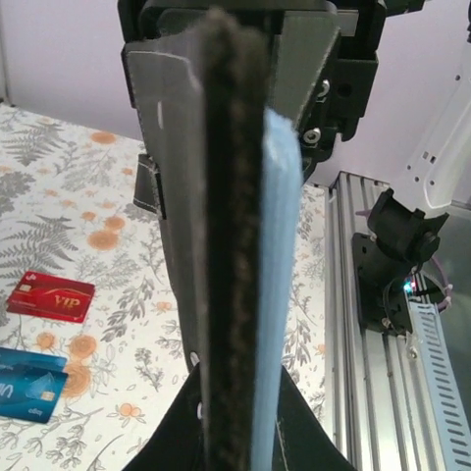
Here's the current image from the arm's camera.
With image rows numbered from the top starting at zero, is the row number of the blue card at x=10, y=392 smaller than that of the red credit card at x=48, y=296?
No
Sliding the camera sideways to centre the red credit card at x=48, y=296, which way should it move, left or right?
Left
